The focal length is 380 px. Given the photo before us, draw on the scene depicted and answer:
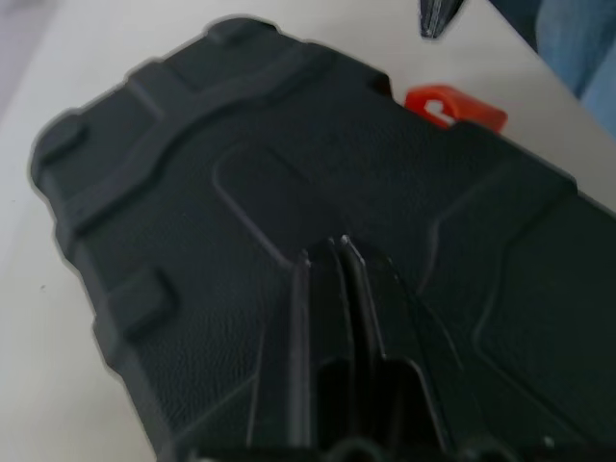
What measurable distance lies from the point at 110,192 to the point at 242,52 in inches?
3.33

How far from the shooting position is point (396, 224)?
0.347ft

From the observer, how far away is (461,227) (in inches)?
4.04

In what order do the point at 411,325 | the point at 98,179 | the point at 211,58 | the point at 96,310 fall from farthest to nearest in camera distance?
the point at 211,58 → the point at 98,179 → the point at 96,310 → the point at 411,325

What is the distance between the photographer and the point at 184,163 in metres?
0.132

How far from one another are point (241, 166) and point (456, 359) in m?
0.090

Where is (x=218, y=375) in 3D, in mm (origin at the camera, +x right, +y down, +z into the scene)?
(-21, 34, 91)

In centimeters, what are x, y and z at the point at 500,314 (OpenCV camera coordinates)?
(4.7, 2.0, 9.1)

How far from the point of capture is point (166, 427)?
0.087m

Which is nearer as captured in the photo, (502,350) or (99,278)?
(502,350)

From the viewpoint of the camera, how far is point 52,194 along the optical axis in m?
0.146

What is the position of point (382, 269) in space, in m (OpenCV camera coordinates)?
(0.016, 0.007, 0.078)

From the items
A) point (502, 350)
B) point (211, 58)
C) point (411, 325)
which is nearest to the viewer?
point (411, 325)

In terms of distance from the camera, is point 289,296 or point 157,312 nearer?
point 289,296

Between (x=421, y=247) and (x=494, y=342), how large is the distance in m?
0.029

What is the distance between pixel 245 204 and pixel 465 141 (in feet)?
0.234

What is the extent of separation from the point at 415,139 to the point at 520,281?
5.4cm

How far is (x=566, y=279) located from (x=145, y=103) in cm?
16.0

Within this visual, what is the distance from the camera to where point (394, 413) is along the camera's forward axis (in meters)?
0.060

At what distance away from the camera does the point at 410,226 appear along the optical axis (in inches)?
4.14

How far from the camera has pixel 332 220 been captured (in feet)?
0.358

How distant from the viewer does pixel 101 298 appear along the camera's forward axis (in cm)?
11.1

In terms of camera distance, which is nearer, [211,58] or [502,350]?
[502,350]
